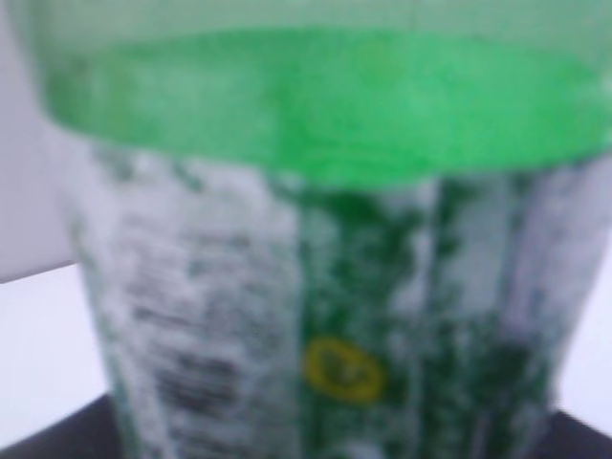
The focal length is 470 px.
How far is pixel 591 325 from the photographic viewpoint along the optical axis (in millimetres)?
276

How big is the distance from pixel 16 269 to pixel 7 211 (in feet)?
0.117

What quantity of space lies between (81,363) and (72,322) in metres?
0.031

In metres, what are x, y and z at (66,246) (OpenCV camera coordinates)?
(-0.153, 0.019, 0.298)

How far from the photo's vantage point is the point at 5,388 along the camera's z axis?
0.199 metres

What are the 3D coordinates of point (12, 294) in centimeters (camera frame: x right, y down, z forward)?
(-15.8, 4.2, 25.3)

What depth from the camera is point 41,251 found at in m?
0.291

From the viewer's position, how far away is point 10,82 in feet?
0.847

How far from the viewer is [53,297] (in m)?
0.252

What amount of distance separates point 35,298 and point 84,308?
0.089 ft

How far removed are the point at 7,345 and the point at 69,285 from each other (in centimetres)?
4.8

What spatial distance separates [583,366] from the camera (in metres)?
0.246

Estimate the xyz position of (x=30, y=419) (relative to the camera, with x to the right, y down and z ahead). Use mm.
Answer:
(-110, 81, 187)

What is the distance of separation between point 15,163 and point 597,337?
35.2 cm

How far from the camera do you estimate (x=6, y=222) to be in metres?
0.287

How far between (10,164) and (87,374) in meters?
0.146

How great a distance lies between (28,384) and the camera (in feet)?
0.662

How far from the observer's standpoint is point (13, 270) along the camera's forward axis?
0.281 meters
